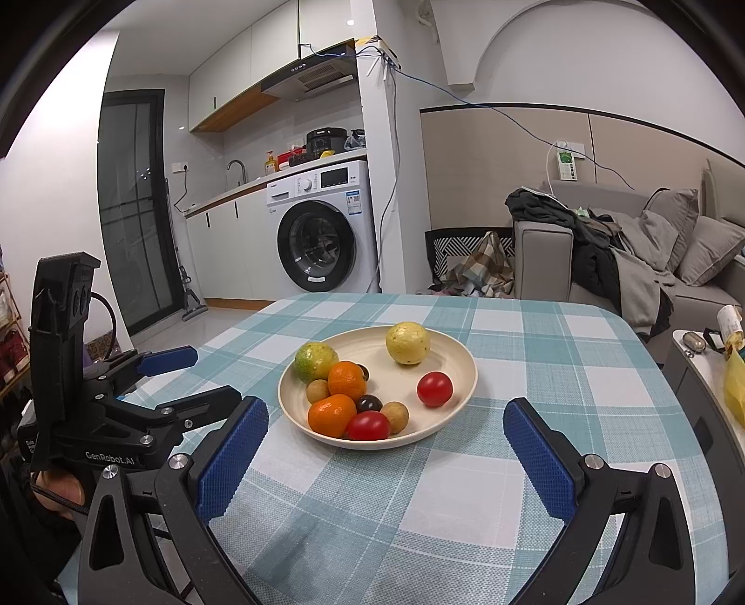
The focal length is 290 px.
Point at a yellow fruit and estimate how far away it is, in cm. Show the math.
Position in the image: (406, 342)
Edge pixels: (385, 343), (430, 343)
Size in pixels = 430 - 385 = 45 px
Actual size: about 4.9 cm
Distance from the camera = focal length * actual size / size in pixels = 290 * 4.9 / 45 = 31.6 cm
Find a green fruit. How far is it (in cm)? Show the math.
Position in the image: (316, 361)
Edge pixels: (301, 381), (326, 344)
Size in pixels = sqrt((326 - 301)^2 + (381 - 344)^2) = 45 px
Actual size: about 4.6 cm
Distance from the camera = focal length * actual size / size in pixels = 290 * 4.6 / 45 = 29.6 cm
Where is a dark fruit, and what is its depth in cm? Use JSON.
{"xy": [369, 403], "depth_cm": 23.3}
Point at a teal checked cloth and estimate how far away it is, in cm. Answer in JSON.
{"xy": [535, 372], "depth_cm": 28.1}
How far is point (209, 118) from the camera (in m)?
1.55
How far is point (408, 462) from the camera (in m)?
0.20
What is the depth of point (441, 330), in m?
0.40
